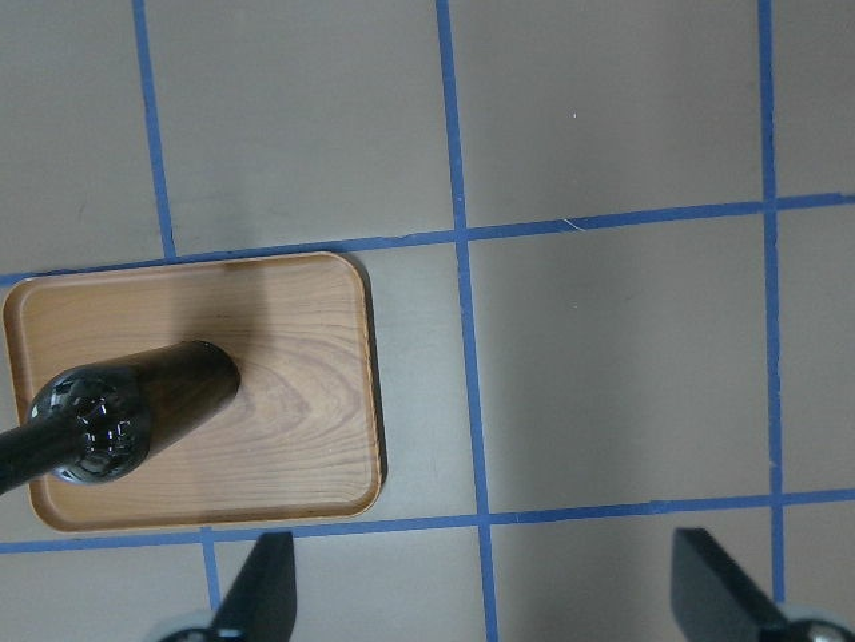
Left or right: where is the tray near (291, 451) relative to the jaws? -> left
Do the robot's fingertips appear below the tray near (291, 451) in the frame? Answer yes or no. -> Yes
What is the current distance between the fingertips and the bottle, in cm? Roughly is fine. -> 28
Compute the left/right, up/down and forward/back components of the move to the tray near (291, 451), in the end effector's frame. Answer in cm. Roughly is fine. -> left: 13, down: 9, forward: 36
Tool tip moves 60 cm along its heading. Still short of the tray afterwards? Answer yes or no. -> No
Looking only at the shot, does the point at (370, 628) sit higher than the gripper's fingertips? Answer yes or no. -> No
